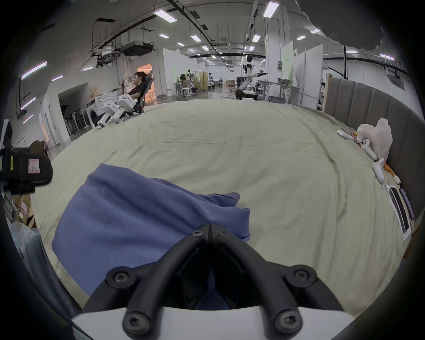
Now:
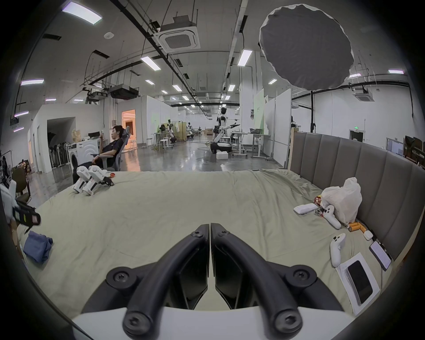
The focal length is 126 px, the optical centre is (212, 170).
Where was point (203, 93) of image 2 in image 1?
[225, 43]
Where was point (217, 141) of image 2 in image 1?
[242, 88]
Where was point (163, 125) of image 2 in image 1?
[183, 75]
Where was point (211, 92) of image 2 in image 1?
[233, 43]
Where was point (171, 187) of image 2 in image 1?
[211, 106]
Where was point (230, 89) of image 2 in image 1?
[254, 40]
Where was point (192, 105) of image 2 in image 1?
[213, 56]
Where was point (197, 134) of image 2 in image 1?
[218, 84]
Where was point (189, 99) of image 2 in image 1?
[209, 50]
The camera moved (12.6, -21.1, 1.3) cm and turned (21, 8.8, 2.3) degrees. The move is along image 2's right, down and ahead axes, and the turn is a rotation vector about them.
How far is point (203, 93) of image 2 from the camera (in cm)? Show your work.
Same point in image 1: (225, 43)
Lens distortion: too large to triangulate
Depth by eye ≈ 663.7 cm
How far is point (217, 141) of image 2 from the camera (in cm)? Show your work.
Same point in image 1: (242, 88)
Lens distortion: too large to triangulate
Depth by eye ≈ 414.5 cm
